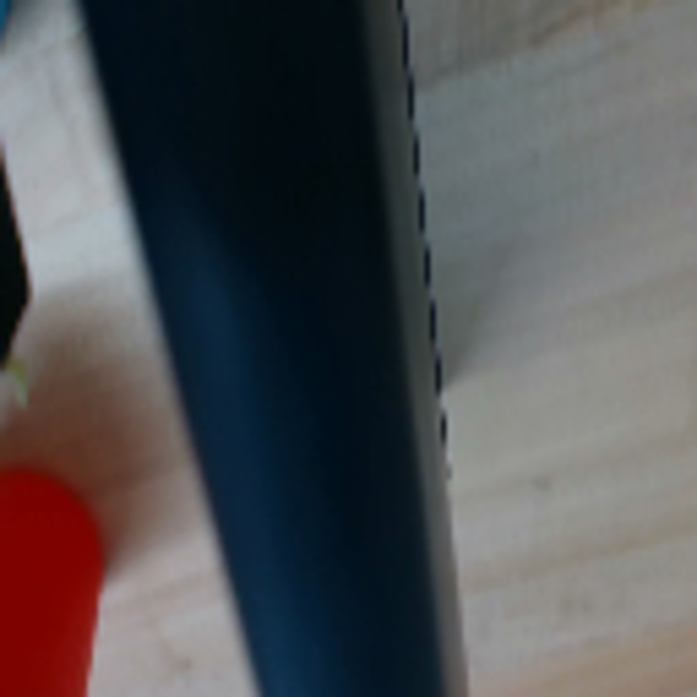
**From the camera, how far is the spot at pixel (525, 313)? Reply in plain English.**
Seen from the camera, the spot at pixel (525, 313) lies at a depth of 20.2 centimeters.

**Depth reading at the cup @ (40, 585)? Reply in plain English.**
The photo places the cup @ (40, 585) at a depth of 20.1 centimeters.

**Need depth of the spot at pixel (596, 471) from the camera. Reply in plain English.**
The camera is separated from the spot at pixel (596, 471) by 22.6 centimeters.

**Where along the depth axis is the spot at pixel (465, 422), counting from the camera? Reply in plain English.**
Along the camera's viewing axis, the spot at pixel (465, 422) is 21.7 centimeters out.

